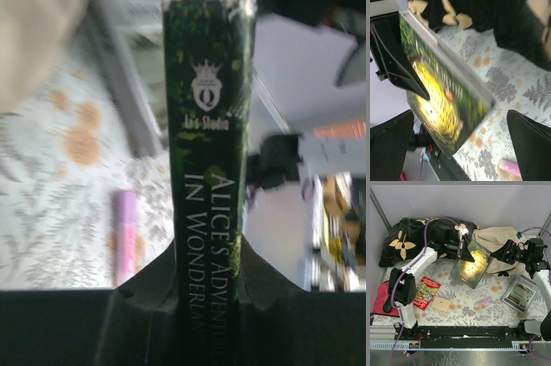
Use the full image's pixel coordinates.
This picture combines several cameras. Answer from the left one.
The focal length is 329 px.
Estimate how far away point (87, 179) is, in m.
0.382
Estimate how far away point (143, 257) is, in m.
0.435
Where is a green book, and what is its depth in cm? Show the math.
Location: (209, 152)
Endpoints: (172, 183), (245, 183)
Size in pixels = 245 - 172 = 73 px
Actual size ≈ 1.5 cm
Depth = focal length · actual size / size in pixels = 329 · 1.5 / 73 = 6.8 cm
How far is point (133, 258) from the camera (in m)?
0.409
